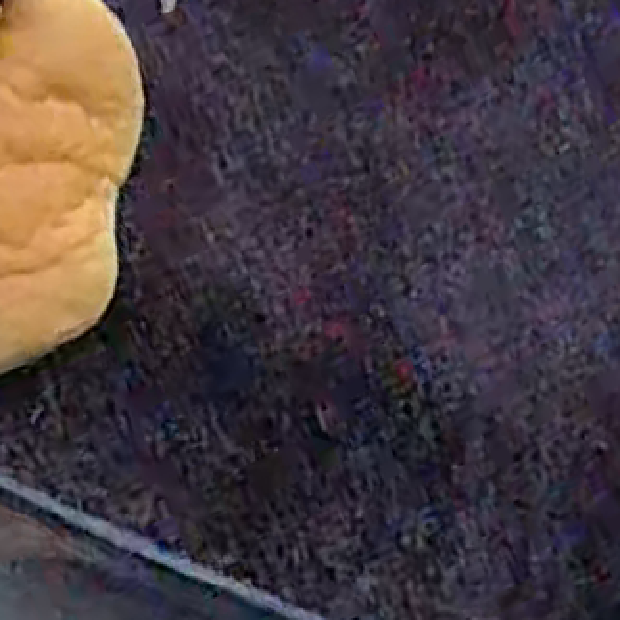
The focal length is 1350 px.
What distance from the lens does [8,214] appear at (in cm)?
46.5

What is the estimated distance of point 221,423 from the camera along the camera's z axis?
0.515m

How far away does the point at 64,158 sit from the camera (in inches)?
19.01

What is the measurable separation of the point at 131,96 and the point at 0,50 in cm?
6.1

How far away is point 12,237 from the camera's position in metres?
0.466

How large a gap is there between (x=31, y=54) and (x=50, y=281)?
0.264 ft

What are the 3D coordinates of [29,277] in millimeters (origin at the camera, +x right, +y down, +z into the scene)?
(-99, -12, 472)

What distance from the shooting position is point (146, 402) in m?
0.517

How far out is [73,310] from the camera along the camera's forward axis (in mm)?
483

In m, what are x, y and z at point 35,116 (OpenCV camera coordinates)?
(-0.097, -0.068, 0.468)

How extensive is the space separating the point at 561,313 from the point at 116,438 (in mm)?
184

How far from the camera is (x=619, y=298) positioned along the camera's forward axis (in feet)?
1.821

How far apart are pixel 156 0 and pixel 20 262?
0.165 metres

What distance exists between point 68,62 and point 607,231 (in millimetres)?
232

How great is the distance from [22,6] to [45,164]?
5.6 cm

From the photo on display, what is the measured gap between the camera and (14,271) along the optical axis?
0.468 metres

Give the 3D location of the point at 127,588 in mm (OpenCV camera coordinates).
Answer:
(-68, 103, 502)

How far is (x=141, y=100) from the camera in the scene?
513 mm
